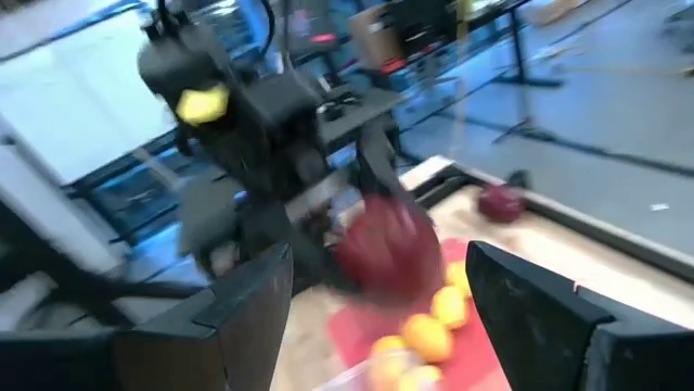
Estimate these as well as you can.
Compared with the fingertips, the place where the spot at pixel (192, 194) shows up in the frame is higher.
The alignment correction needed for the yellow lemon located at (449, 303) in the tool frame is 5.0 inches to the right and 10.5 inches down.
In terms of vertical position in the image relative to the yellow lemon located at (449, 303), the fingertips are further up.
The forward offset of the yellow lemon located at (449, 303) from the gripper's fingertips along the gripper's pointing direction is 12.8 inches.
